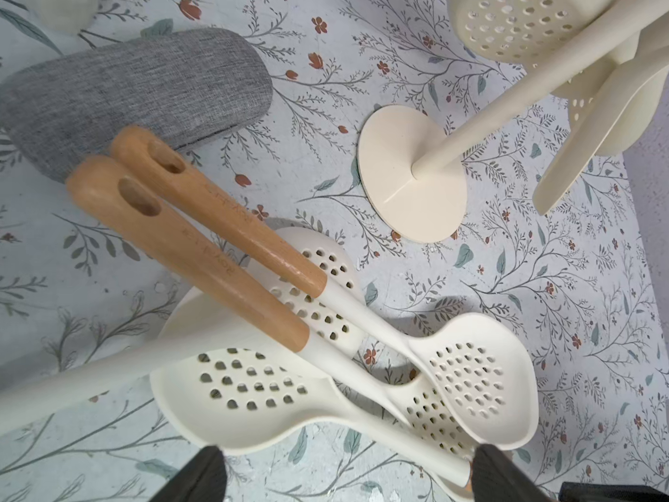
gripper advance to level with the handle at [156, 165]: 8.4 cm
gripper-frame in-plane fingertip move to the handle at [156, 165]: 8.7 cm to the left, 6.6 cm up
